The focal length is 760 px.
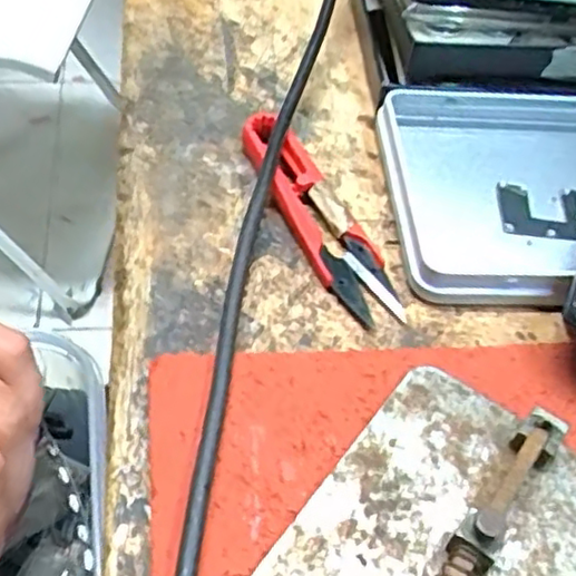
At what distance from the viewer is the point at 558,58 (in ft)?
1.003

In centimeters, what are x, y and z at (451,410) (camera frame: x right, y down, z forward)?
(4.9, 3.7, 22.6)

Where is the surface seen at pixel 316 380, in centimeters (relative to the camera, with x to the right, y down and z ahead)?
(0.9, 2.8, 23.2)

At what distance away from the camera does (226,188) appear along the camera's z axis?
28.9 cm

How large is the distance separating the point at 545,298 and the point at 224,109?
0.493 ft

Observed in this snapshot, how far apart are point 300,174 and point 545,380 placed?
115 mm

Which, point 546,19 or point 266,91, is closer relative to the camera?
point 546,19

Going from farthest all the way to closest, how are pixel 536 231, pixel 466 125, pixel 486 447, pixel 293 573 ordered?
1. pixel 466 125
2. pixel 536 231
3. pixel 486 447
4. pixel 293 573

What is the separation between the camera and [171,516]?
199 millimetres

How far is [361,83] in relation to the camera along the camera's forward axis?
0.336 meters

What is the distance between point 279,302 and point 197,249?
3.6 cm

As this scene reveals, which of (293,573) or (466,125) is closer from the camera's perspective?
(293,573)

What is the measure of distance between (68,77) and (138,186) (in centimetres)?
128.0

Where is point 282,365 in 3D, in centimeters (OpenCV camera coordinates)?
(-0.2, 2.4, 23.4)

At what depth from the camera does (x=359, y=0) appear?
1.214ft

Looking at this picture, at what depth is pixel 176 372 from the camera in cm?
22.8

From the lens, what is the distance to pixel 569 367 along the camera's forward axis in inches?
9.56

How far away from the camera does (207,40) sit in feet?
1.140

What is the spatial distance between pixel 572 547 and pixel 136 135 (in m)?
0.214

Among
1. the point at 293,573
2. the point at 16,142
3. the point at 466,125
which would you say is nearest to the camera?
the point at 293,573

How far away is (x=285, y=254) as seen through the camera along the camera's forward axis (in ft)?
0.888

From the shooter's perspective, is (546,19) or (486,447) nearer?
(486,447)

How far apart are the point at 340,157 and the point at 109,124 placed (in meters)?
1.132
